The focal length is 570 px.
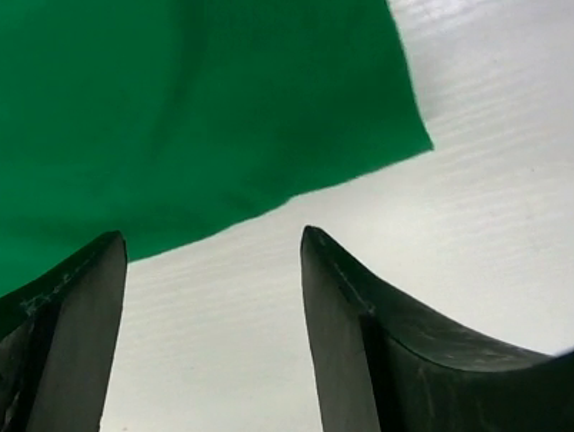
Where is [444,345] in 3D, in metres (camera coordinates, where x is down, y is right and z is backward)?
(0.017, 0.021, -0.080)

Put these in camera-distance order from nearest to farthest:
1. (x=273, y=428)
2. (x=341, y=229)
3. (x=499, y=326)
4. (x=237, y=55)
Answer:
(x=237, y=55), (x=341, y=229), (x=499, y=326), (x=273, y=428)

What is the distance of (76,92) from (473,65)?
13.2 centimetres

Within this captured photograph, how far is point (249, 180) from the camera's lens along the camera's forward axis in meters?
0.209

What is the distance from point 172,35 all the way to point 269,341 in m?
0.147

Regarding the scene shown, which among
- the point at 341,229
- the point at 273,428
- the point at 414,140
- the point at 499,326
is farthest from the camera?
the point at 273,428

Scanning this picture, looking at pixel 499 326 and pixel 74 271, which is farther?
pixel 499 326

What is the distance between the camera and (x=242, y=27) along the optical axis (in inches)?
6.87

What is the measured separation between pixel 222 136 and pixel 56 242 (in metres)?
0.086

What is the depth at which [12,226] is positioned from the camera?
22.0 cm

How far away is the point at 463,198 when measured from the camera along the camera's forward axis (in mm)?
217

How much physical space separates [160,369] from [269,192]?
0.386 feet

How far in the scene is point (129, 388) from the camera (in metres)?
0.283

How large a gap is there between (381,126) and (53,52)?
0.113m

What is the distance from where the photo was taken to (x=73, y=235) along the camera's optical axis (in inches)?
8.78

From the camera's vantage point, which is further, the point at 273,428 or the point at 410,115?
the point at 273,428

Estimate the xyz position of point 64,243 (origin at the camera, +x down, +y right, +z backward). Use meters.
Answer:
(0.012, -0.091, -0.226)

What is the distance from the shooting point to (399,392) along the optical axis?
0.072 m

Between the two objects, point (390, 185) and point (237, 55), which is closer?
point (237, 55)

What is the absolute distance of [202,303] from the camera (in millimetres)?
248

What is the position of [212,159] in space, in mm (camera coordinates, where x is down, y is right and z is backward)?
(-21, -27, -203)

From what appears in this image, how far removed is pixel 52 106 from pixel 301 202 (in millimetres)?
98

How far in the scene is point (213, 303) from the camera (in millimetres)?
248
